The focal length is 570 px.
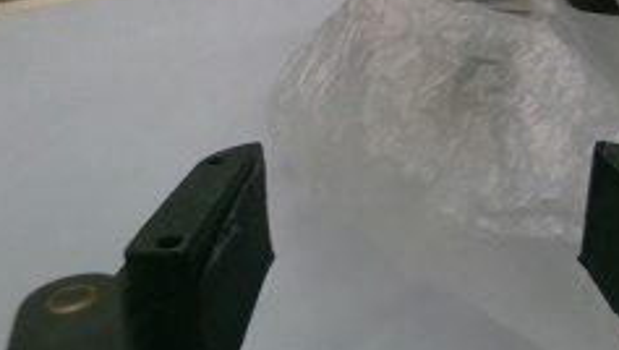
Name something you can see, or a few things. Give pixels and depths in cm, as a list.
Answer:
- bag (604, 56): 16.9 cm

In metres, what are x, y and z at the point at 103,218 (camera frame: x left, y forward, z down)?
(0.084, 0.247, 0.018)

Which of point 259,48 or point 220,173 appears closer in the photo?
point 220,173

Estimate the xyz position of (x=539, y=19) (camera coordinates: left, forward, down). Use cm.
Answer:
(-7.6, 17.7, -5.1)

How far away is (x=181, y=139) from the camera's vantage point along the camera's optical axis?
0.953 ft

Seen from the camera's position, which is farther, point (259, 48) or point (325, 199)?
point (259, 48)

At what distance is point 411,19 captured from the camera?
0.196 metres

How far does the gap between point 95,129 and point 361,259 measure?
156 mm

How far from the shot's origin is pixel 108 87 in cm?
32.8

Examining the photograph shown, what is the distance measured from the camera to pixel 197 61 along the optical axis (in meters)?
0.355

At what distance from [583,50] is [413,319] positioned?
4.29 inches

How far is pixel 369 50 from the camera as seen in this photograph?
19.8 cm

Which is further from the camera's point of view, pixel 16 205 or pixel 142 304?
pixel 16 205

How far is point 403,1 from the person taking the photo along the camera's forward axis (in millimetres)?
208

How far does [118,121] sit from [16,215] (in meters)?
0.073

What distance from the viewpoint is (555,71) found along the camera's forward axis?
15.7cm

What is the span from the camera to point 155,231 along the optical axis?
7.6 centimetres

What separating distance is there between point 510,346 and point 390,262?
0.180ft
